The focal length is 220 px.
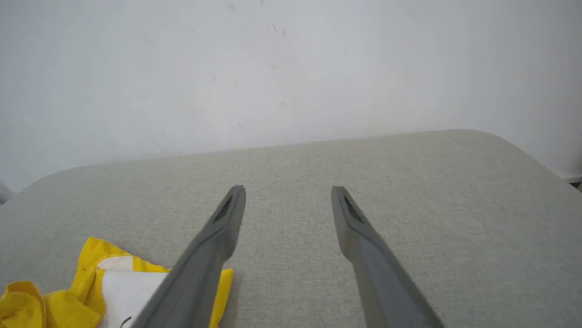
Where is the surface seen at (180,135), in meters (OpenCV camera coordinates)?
(-0.311, -0.080, 0.636)

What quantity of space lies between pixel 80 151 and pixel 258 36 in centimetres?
69.2

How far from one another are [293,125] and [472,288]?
47.8cm

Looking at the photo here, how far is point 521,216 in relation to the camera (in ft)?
0.819

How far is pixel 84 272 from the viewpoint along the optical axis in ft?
0.790

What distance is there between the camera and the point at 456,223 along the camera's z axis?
253 millimetres

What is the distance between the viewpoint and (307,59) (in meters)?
0.494

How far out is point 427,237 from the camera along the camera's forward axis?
9.62 inches

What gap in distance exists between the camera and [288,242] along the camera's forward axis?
26.0 cm

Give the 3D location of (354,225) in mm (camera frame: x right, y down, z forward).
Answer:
(23, 22, 80)

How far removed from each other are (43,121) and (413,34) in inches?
40.12

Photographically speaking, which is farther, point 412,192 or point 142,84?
point 142,84

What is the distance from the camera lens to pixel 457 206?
0.273 meters

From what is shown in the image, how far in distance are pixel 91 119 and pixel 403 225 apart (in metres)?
0.812

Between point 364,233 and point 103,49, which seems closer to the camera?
point 364,233

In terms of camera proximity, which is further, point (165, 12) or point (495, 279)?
point (165, 12)

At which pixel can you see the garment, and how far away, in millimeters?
[91, 282], 218 millimeters

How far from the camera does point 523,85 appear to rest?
488 mm
